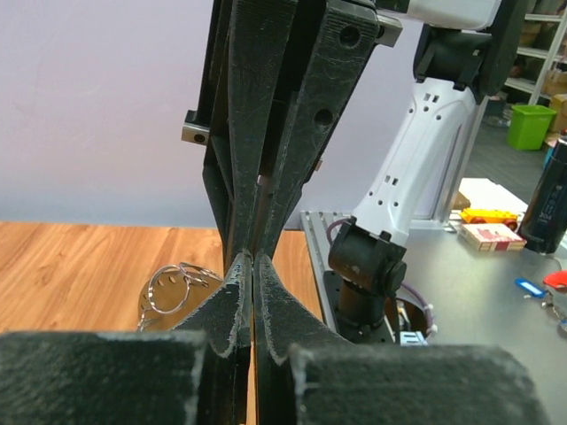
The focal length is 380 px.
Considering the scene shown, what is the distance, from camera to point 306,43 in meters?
0.147

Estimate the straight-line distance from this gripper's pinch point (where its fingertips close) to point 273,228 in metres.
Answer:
0.018

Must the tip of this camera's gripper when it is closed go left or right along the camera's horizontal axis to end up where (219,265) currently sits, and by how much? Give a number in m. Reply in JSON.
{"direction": "left", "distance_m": 0.098}

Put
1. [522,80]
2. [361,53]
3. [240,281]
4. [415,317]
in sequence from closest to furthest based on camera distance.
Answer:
[240,281], [361,53], [415,317], [522,80]

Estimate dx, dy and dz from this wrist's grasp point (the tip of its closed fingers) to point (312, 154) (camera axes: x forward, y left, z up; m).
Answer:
(0.012, -0.023, 0.043)

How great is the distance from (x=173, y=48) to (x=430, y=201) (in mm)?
589

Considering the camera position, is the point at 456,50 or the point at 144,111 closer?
the point at 456,50

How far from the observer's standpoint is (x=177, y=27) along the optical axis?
637 millimetres

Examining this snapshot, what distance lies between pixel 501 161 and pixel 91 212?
137.51 inches

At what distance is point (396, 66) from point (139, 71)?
0.459 metres

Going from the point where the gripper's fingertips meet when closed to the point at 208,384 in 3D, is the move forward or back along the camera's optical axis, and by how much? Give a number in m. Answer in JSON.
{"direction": "back", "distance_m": 0.114}

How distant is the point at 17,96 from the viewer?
2.167 feet

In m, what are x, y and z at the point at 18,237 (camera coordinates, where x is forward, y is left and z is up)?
(0.659, 0.482, -0.046)

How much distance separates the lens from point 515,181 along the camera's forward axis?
3.031 m

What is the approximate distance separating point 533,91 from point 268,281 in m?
4.739

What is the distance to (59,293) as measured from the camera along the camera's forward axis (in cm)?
54.4

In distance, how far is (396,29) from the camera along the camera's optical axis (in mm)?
167

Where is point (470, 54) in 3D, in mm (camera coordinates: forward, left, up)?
(429, -203, 172)

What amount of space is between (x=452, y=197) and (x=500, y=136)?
383.1 cm

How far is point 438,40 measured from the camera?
0.447 metres

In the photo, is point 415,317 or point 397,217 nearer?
point 397,217

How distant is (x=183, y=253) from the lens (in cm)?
65.8

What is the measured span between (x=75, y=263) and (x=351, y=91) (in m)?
0.600

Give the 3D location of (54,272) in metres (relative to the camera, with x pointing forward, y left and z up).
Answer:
(0.583, 0.366, -0.096)

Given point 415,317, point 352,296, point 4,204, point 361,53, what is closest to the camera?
point 361,53

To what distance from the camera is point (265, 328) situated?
0.078 m
